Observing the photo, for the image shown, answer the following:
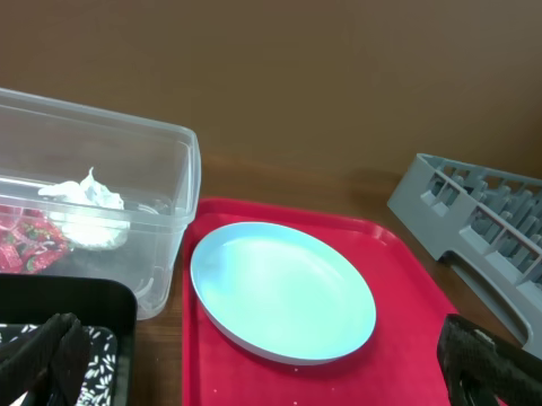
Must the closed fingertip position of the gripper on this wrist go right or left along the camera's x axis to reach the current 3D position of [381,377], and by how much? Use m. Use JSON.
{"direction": "right", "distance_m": 0.098}

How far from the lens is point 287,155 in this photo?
650 millimetres

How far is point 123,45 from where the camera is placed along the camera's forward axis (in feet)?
1.669

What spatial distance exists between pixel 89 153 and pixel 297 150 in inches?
14.10

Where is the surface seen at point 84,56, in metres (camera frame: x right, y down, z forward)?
(-0.263, -0.206, 0.507)

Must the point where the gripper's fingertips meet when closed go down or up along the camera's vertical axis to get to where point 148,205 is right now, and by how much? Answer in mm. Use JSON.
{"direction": "up", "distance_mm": 31}

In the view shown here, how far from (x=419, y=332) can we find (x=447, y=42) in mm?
472

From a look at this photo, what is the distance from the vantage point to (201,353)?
284 mm

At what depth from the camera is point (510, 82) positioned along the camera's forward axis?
663 mm

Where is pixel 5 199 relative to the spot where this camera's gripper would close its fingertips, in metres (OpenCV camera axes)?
(-0.159, -0.036, 0.122)

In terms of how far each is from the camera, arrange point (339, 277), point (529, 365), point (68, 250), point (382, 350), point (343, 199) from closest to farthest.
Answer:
point (529, 365), point (68, 250), point (382, 350), point (339, 277), point (343, 199)

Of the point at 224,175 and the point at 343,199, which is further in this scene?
the point at 343,199

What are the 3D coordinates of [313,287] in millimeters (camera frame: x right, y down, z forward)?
(45, 89, 389)

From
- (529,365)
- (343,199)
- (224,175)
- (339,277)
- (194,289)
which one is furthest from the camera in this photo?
(343,199)

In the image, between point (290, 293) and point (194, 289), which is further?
point (290, 293)

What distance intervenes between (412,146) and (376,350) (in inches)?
18.10

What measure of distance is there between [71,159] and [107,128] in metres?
0.056

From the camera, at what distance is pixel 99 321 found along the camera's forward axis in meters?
0.273

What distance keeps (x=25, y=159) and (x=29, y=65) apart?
20.4cm

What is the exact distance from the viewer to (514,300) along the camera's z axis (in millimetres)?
417

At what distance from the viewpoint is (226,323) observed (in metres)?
0.313

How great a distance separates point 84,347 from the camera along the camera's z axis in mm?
94

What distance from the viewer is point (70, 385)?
0.087 metres

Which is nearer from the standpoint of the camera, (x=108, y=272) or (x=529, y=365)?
(x=529, y=365)

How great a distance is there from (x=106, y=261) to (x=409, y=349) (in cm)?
28.8

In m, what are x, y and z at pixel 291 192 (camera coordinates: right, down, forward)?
(0.033, -0.017, 0.579)

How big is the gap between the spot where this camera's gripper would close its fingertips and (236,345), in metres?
0.222
